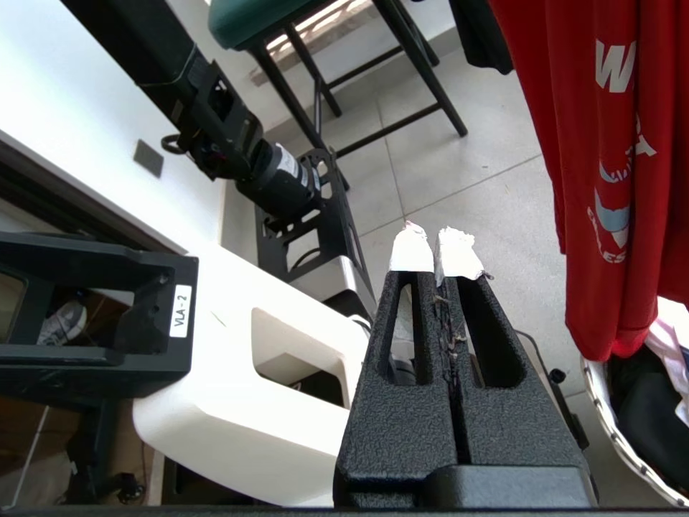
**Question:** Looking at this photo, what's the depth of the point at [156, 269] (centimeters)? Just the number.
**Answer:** 34.0

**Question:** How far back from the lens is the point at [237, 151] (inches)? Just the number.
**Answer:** 23.2

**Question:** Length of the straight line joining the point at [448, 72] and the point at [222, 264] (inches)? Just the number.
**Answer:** 56.3

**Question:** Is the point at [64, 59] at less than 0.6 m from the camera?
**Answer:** No

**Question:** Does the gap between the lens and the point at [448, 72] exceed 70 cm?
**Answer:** Yes

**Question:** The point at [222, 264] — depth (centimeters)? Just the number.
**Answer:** 37.2

